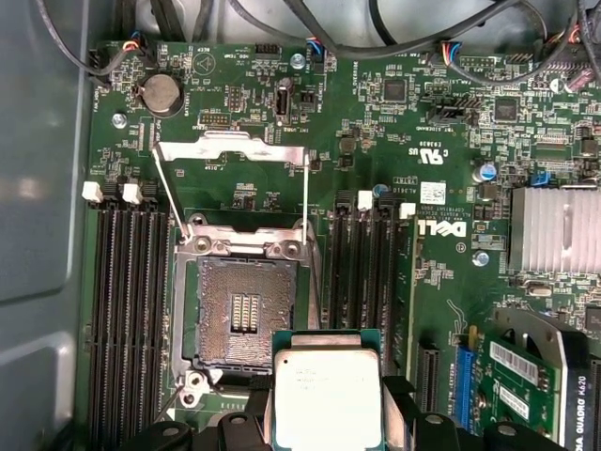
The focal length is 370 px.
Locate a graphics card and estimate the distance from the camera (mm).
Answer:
[535, 376], 131 mm

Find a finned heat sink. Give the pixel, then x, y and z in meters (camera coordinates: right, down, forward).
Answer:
(555, 230), at (0.125, 0.000, 0.180)

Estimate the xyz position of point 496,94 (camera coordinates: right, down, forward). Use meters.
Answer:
(0.102, -0.071, 0.193)

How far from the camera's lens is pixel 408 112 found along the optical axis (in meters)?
0.194

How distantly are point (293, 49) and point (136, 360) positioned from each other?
7.30 inches

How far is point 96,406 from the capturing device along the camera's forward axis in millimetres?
198

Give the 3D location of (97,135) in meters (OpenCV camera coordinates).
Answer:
(-0.111, -0.052, 0.200)

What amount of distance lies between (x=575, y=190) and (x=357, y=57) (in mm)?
126

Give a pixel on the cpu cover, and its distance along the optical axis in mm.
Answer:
(230, 147), 142 mm

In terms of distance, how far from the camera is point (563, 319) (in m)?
0.190

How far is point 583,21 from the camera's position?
18.1 cm

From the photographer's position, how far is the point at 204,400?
19.6 centimetres

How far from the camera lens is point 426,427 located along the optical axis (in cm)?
9.6

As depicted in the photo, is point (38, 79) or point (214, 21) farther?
point (214, 21)

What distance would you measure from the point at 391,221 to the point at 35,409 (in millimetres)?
198

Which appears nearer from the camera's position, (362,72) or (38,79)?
(38,79)

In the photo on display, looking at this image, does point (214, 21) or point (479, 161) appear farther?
point (214, 21)

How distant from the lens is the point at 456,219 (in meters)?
0.193

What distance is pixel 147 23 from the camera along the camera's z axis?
8.50 inches
